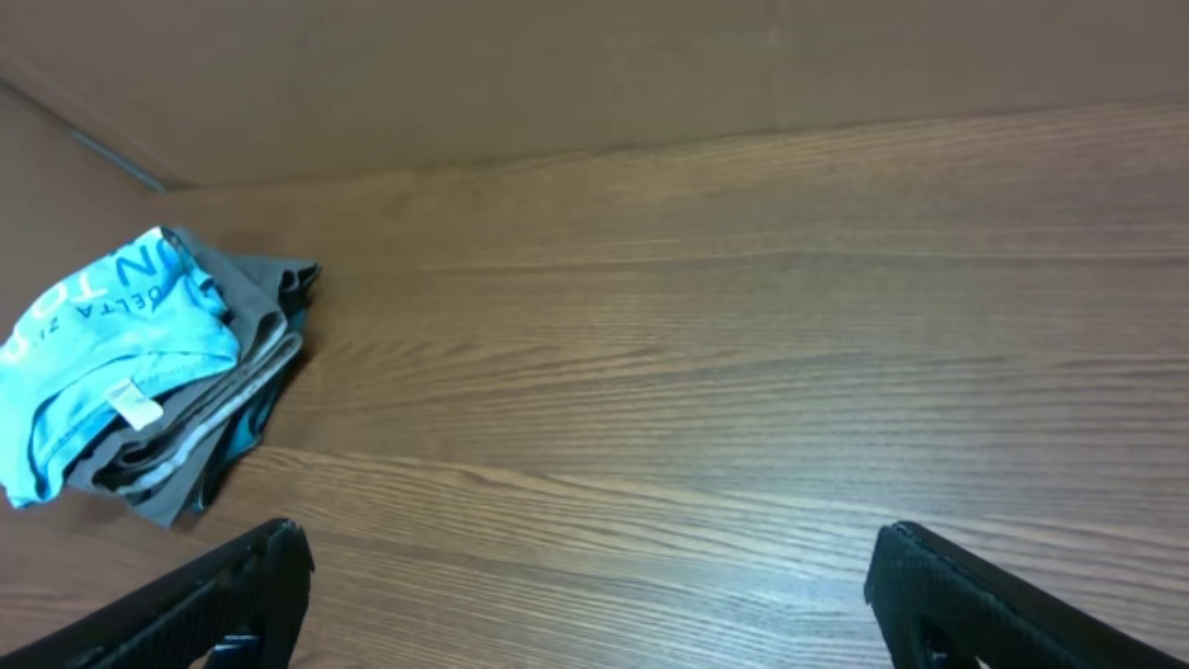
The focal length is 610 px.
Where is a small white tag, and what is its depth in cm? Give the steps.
Location: (125, 398)
Edges: (115, 385), (151, 422)
Size in the image = sqrt((151 - 115)**2 + (422 - 385)**2) = 52 px
Physical size ~ 4.6 cm
Depth = focal length * physical size / size in the image = 610 * 4.6 / 52 = 54.0 cm
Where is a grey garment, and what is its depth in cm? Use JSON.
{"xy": [253, 277], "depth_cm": 64.9}
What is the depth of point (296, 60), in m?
0.63
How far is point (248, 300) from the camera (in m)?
0.60
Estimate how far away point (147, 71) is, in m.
0.68
